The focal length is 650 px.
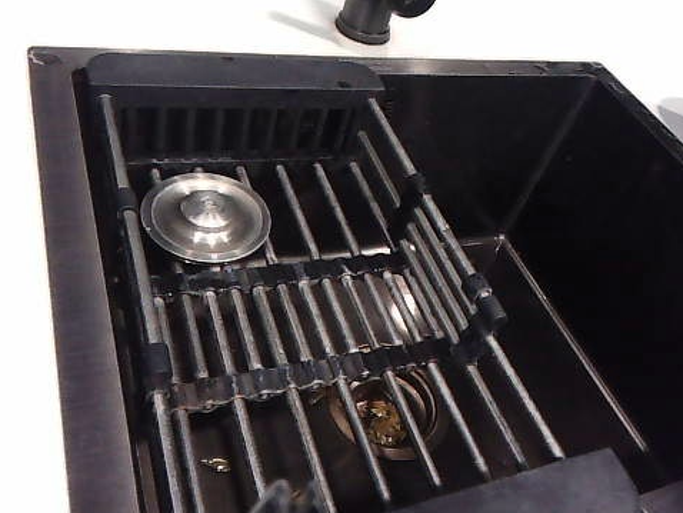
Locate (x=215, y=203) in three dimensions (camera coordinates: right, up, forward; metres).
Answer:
(-0.087, 0.036, 0.448)

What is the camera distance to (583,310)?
2.082 feet

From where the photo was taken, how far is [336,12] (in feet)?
1.886

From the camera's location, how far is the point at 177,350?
15.44 inches

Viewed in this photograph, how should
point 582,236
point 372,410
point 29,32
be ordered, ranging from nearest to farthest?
point 29,32 → point 372,410 → point 582,236

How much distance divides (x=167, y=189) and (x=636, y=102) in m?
0.419

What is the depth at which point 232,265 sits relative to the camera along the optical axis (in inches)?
17.53

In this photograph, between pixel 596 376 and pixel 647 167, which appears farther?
pixel 596 376

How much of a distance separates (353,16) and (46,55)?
241 mm

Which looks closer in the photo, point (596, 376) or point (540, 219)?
point (596, 376)

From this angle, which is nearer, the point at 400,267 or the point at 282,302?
the point at 282,302

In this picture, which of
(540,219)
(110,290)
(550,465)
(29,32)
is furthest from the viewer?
(540,219)

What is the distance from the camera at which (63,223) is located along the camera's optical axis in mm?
336

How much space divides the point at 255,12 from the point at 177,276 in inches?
9.97

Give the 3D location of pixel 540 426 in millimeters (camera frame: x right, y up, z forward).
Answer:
(107, -91, 347)

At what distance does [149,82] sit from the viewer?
433 mm

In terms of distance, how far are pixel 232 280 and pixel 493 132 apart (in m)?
0.312

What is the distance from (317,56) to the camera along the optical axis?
506 millimetres

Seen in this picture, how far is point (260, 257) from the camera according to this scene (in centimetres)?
46.3

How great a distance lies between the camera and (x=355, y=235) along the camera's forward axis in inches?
20.26

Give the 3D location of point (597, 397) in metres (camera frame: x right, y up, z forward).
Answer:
(0.240, -0.132, 0.604)

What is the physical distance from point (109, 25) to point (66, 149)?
152mm

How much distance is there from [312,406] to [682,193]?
351 mm
